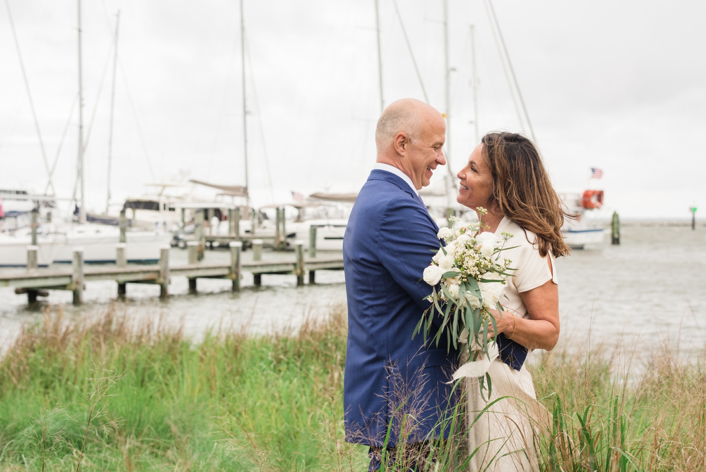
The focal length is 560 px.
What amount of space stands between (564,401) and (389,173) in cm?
123

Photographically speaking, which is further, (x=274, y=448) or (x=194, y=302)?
(x=194, y=302)

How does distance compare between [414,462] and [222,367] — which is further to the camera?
[222,367]

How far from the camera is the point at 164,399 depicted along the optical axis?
16.8ft

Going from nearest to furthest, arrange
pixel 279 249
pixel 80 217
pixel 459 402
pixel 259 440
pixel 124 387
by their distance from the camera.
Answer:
pixel 459 402 < pixel 259 440 < pixel 124 387 < pixel 80 217 < pixel 279 249

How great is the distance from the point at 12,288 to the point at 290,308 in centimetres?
932

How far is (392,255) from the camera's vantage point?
81.3 inches

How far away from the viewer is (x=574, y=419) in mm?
2408

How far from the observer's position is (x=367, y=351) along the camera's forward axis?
2223 millimetres

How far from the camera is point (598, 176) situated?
39562mm

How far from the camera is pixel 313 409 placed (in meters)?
4.85

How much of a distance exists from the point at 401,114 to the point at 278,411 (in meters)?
3.19

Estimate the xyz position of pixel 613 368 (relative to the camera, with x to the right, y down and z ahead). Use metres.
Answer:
(2.75, 1.39, 5.85)

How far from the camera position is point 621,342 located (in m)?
2.71

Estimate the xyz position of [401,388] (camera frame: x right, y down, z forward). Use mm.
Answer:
(188, 589, 2143)

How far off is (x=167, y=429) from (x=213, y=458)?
0.81 meters

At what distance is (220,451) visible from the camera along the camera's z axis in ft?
12.9

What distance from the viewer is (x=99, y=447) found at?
420 cm

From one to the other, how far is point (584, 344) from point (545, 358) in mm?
1558

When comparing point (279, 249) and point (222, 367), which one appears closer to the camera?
point (222, 367)

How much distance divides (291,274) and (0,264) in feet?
38.7

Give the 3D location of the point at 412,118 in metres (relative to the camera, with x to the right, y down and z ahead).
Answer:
(0.25, -0.49, 2.32)

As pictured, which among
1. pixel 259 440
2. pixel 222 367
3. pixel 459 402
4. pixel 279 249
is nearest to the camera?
pixel 459 402
